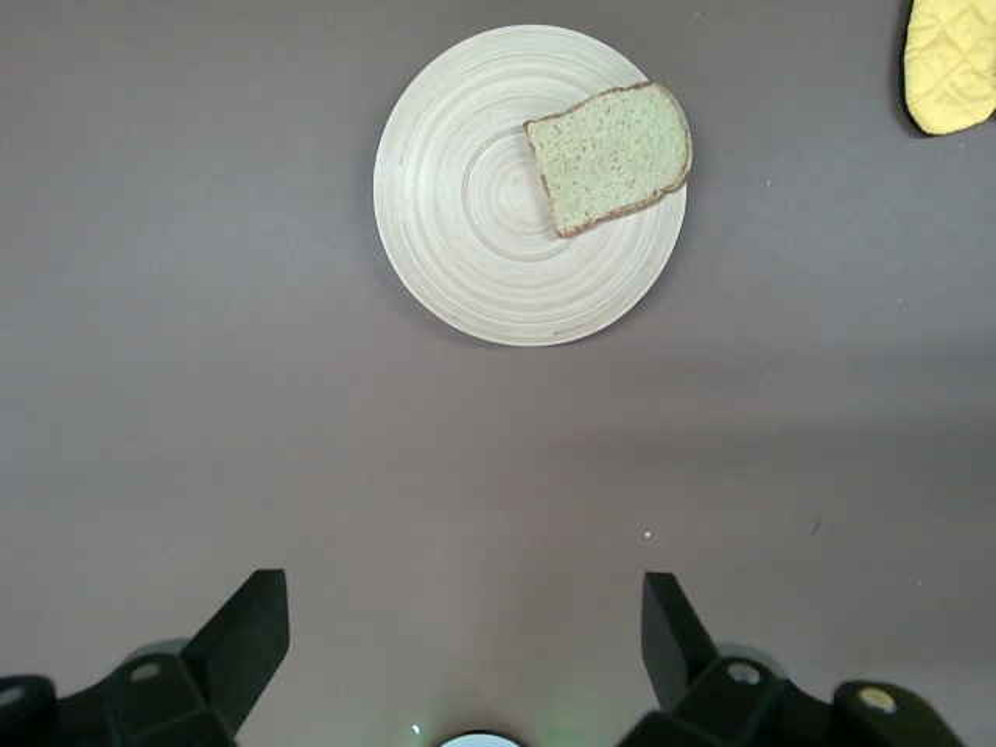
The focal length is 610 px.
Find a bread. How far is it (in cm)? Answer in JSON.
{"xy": [613, 154], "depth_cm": 56.9}
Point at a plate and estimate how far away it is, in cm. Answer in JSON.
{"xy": [464, 221], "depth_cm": 61.3}
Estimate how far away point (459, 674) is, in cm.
69.8
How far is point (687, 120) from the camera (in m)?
0.61
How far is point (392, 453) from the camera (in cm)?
66.0
